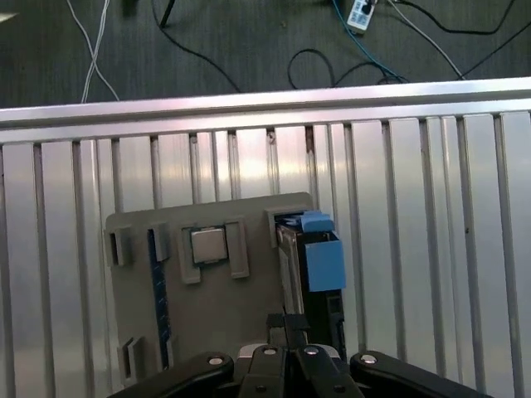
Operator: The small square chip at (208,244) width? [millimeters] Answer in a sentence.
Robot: The small square chip at (208,244) has a width of 31 mm.
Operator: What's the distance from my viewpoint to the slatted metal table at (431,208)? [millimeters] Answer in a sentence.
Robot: Looking through the camera, the slatted metal table at (431,208) is about 343 mm away.
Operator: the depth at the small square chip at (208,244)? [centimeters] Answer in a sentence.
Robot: Looking through the camera, the small square chip at (208,244) is about 31.6 cm away.
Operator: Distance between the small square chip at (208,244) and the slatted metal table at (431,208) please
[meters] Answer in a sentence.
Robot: Measured point to point, the small square chip at (208,244) and the slatted metal table at (431,208) are 0.233 m apart.
